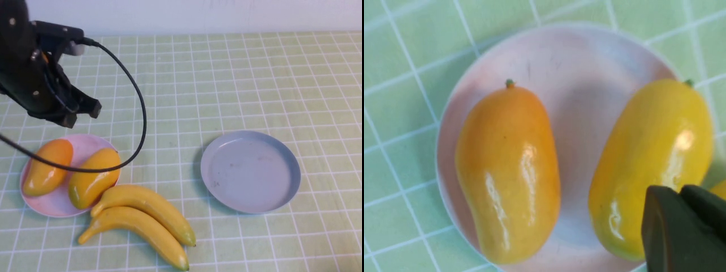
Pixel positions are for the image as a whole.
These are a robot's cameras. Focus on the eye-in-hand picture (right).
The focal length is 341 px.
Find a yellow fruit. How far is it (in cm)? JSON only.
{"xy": [652, 153], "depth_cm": 18.7}
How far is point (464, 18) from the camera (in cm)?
24.0
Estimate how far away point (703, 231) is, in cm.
8.3
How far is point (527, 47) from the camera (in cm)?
23.0
